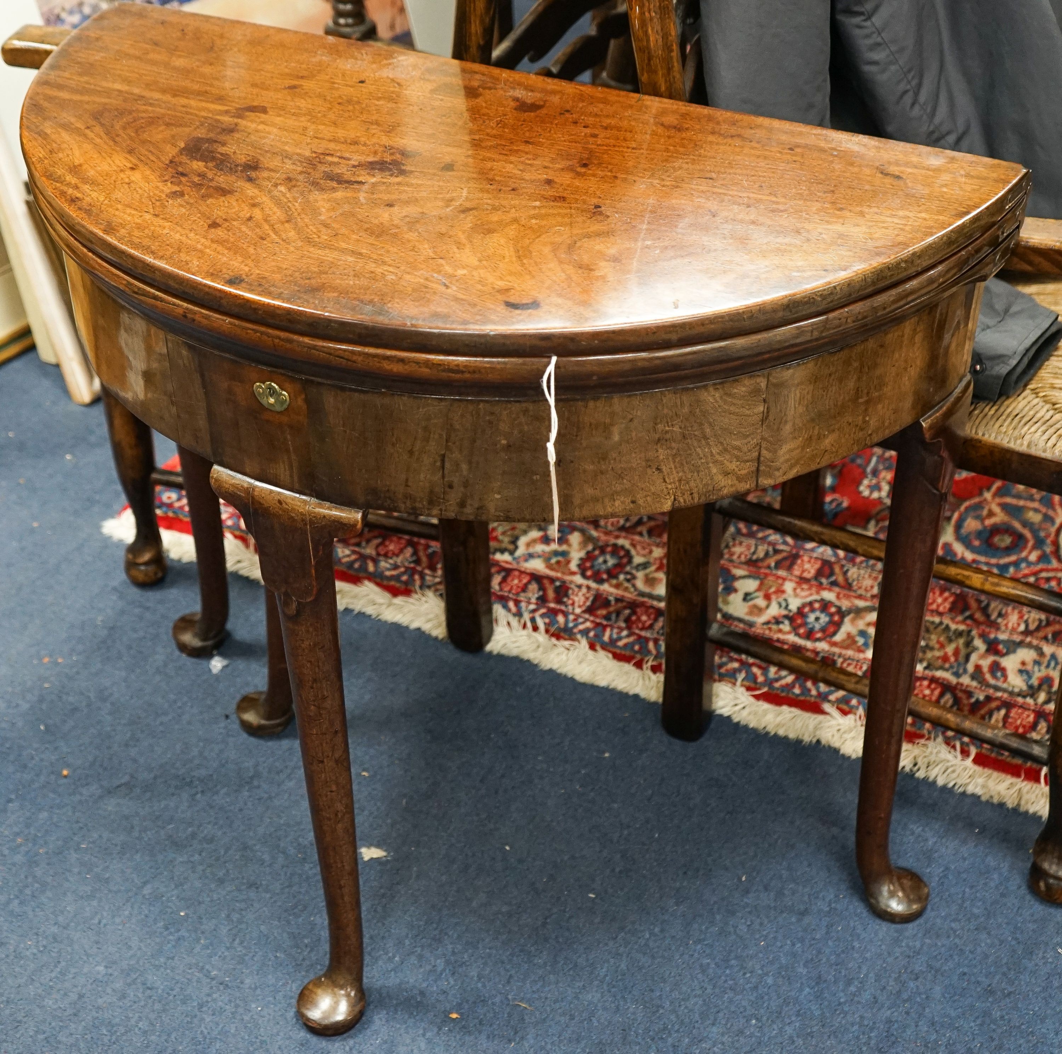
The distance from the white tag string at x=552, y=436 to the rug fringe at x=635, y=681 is 0.8 m.
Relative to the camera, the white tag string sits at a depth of 1.3 m.
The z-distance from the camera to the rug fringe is 2.1 m.
